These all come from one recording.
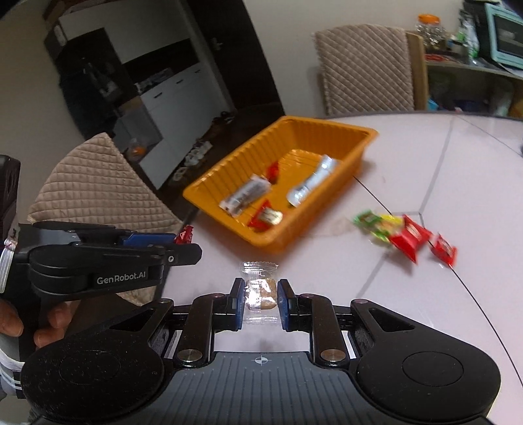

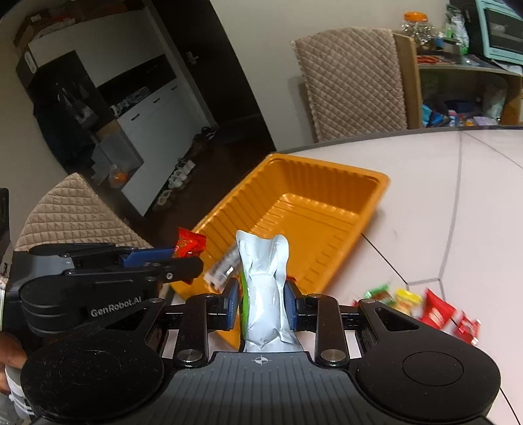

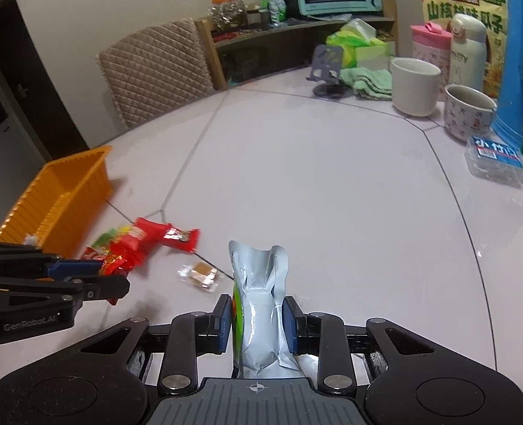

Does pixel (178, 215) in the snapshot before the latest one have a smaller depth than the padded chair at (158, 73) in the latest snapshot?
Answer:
no
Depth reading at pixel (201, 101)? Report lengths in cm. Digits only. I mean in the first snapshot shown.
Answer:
253
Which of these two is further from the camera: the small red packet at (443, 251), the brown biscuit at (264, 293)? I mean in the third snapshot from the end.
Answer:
small red packet
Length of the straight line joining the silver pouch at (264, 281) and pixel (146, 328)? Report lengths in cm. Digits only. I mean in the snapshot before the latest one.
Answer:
8
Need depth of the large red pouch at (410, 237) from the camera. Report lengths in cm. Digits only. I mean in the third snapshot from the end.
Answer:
24
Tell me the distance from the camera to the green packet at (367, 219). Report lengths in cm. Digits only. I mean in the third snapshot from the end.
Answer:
29
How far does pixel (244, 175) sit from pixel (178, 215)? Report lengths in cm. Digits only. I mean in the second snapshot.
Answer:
64
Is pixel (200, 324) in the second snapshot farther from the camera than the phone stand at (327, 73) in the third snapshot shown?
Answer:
no
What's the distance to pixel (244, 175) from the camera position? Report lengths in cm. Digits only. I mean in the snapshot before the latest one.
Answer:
197
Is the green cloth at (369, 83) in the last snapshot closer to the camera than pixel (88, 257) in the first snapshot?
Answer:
no
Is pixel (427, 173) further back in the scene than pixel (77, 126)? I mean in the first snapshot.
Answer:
no
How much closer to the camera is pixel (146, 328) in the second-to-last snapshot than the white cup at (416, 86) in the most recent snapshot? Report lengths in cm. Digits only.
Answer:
28
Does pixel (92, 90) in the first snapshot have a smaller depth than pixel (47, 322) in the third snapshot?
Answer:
no
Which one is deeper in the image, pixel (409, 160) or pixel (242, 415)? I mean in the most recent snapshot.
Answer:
pixel (409, 160)
